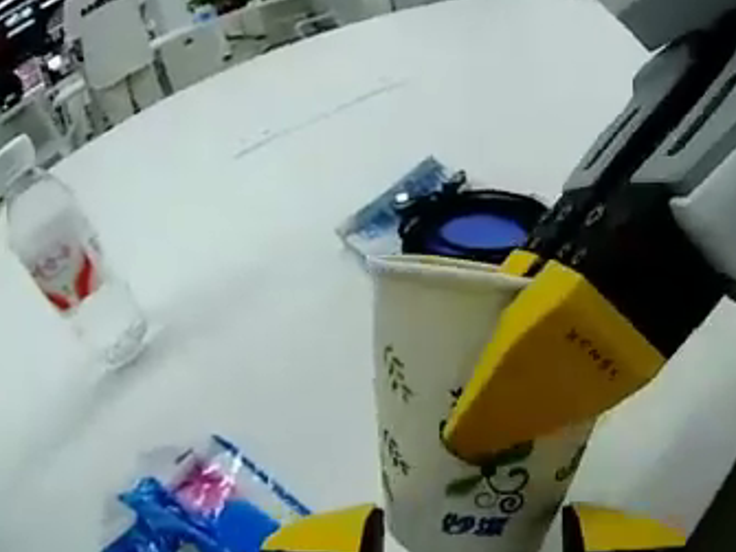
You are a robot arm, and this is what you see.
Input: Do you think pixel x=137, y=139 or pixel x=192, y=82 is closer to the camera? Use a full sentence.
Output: Of the two, pixel x=137, y=139 and pixel x=192, y=82, the one nearest the camera is pixel x=137, y=139.
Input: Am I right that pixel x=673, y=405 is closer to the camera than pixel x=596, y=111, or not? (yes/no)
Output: yes
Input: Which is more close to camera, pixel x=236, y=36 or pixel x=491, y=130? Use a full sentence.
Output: Checking pixel x=236, y=36 against pixel x=491, y=130, the one with less depth is pixel x=491, y=130.
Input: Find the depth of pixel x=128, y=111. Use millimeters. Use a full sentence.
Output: The estimated depth of pixel x=128, y=111 from the camera is 2458 millimeters.
